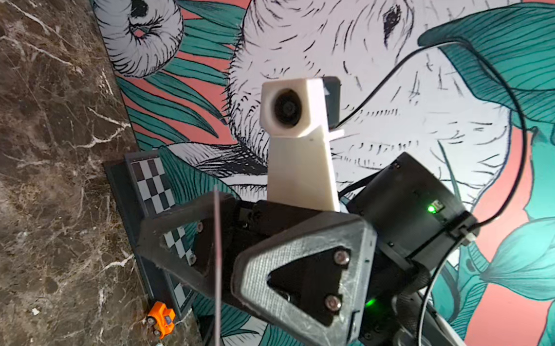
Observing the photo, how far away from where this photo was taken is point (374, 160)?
25.13 inches

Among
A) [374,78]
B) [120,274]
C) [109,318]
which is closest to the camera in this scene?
[109,318]

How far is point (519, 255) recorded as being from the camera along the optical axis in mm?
648

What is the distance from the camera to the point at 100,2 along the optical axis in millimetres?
629

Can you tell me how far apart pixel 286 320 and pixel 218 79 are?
559 millimetres

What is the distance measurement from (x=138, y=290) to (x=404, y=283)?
0.355 m

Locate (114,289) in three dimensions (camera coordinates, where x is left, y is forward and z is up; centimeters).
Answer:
(21.3, 38.7, -14.2)

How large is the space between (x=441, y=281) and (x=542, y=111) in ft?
0.988

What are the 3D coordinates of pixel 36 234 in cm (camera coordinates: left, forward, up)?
(24.7, 29.3, -5.9)

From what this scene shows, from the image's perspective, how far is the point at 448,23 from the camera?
0.611 metres

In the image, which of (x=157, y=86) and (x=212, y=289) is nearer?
(x=212, y=289)

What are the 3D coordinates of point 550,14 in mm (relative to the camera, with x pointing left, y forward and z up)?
(-399, 604, 219)

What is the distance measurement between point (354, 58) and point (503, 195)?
1.082 feet

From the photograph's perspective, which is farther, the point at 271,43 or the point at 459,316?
the point at 459,316

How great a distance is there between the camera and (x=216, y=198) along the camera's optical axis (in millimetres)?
209

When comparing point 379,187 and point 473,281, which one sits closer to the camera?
point 379,187

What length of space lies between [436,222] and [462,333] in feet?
1.787

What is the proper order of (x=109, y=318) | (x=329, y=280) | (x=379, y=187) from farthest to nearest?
(x=109, y=318), (x=379, y=187), (x=329, y=280)

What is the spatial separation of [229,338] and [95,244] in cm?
42.8

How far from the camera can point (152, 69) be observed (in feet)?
2.097

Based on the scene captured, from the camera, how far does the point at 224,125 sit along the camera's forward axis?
25.37 inches

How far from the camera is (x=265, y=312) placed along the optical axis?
0.132 metres

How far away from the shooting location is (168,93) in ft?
2.109
